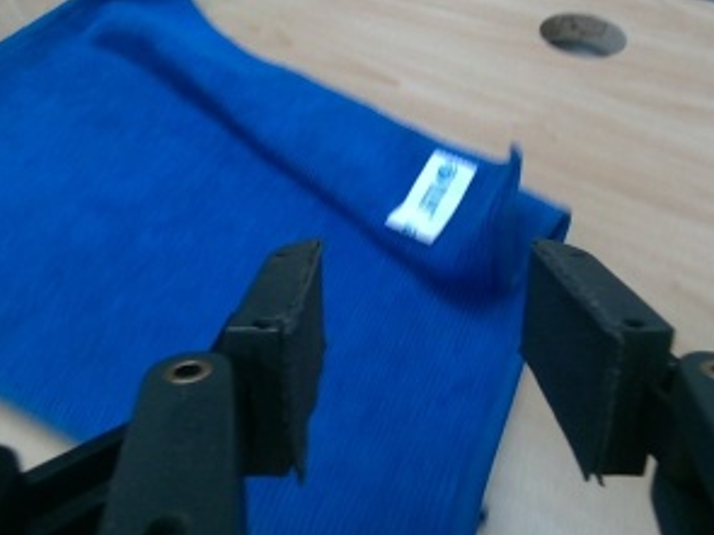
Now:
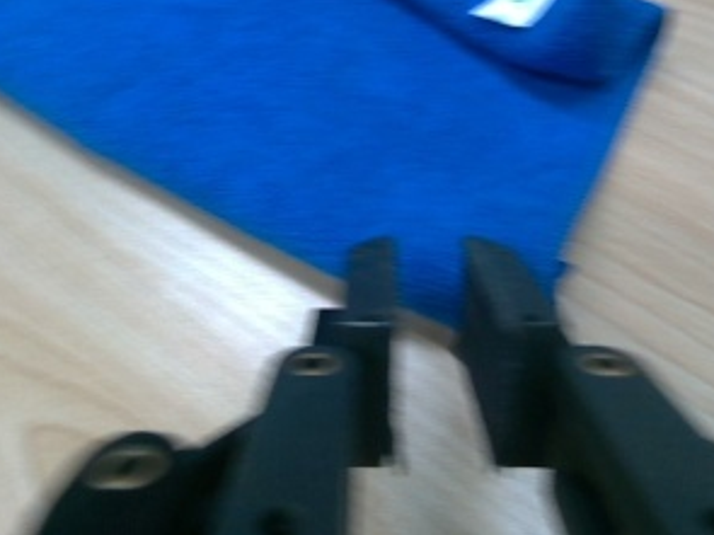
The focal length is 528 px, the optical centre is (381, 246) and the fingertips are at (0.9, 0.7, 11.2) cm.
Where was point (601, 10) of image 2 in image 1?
[507, 218]
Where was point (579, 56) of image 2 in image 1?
[488, 266]
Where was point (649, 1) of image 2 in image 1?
[550, 202]
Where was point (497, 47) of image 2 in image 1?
[409, 252]
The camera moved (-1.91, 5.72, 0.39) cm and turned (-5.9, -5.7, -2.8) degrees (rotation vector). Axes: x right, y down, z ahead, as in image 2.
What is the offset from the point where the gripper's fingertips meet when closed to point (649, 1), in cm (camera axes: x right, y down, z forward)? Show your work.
Same point in image 1: (550, 202)
Lens distortion: small
With the camera's turn undone = (550, 202) rotated by (5.9, 5.7, 2.8) degrees = (616, 154)
Parallax in y = 154 - 1 = 153 px
Pixels from centre = 154 - 246 = -92 px
Depth = (focal length * move down - pixels from centre * move ahead) / parallax = (528 * 5.72 - (-92) * 0.39) / 153 = (3020.16 - (-35.88)) / 153 = 3056.04 / 153 = 20.0 cm
Right of the camera ≈ 10.3 cm
Down from the camera ≈ -9.4 cm
Offset = (right, down, depth) - fingertips = (10.3, -9.4, 20.0) - (0.9, 0.7, 11.2) = (9.4, -10.1, 8.8) cm
Between the fingers? no
